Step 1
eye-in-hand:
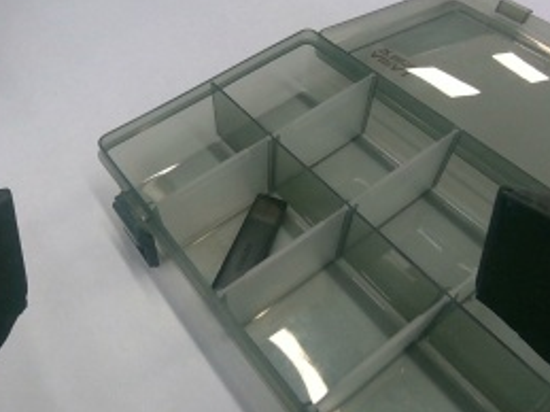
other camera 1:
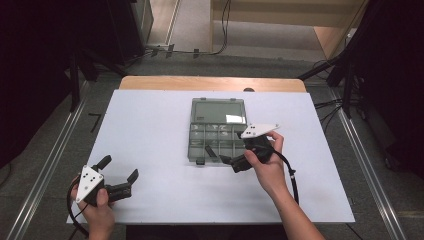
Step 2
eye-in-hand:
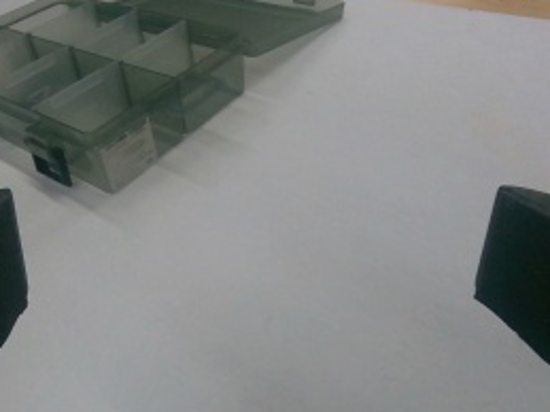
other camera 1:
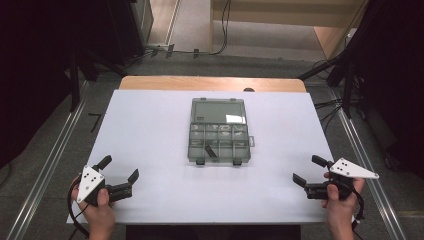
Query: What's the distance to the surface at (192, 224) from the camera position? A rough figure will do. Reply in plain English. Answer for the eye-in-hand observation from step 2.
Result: Estimated at 9 inches.
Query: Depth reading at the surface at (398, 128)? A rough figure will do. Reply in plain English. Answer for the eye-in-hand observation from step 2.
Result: Around 11 inches.
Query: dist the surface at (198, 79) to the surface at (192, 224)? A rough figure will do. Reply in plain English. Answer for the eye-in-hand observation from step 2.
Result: About 3 inches.
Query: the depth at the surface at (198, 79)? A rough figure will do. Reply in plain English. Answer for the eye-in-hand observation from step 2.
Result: About 10 inches from the camera.
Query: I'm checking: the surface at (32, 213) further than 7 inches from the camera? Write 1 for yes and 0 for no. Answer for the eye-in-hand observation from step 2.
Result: 1
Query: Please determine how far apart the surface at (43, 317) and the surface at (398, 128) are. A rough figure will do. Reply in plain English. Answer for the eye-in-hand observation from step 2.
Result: 8 inches or so.
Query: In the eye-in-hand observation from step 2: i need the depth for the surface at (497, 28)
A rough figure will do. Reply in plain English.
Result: 15 inches.
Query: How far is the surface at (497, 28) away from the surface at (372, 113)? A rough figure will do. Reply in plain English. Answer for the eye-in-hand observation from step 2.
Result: 6 inches or so.
